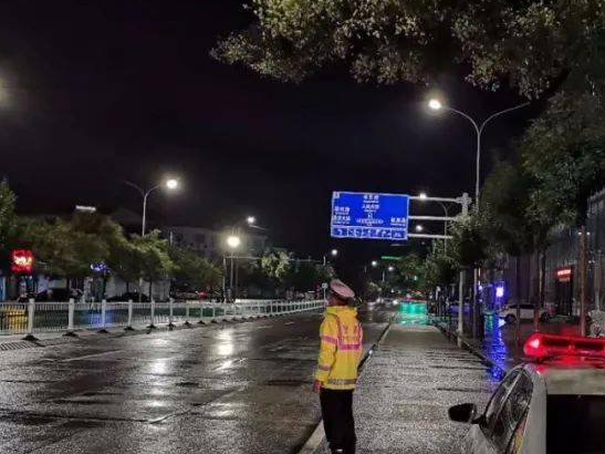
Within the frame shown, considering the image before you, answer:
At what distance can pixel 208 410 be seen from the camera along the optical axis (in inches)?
528

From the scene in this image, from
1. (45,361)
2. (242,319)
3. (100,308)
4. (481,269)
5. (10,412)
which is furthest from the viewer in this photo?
(242,319)

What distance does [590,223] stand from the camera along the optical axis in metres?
45.7

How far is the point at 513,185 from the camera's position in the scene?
29.9 metres

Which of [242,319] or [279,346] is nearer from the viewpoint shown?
[279,346]

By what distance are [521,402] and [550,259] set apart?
5196cm

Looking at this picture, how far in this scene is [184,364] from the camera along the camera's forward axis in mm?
21804

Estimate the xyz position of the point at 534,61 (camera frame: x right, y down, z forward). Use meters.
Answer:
(2.23, -1.60, 9.04)

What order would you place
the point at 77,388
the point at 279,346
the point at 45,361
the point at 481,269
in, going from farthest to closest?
the point at 481,269 > the point at 279,346 > the point at 45,361 > the point at 77,388

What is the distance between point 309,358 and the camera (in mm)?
24227

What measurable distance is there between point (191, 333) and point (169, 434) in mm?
28271

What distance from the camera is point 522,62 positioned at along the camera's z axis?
8.97 meters

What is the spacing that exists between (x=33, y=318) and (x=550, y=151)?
56.9 ft

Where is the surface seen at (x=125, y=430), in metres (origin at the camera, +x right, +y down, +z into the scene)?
(-2.09, 2.42, 11.46)

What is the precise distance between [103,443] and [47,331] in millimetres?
22415

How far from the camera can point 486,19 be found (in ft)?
29.4

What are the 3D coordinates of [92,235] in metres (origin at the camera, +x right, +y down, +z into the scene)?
(-12.34, 0.56, 58.24)

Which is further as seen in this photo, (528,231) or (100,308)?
(100,308)

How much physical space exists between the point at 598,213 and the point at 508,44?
38.4m

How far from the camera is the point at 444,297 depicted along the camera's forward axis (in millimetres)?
77866

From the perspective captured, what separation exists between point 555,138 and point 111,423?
1296 centimetres

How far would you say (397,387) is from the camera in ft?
56.1

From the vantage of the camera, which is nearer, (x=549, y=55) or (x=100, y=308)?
(x=549, y=55)
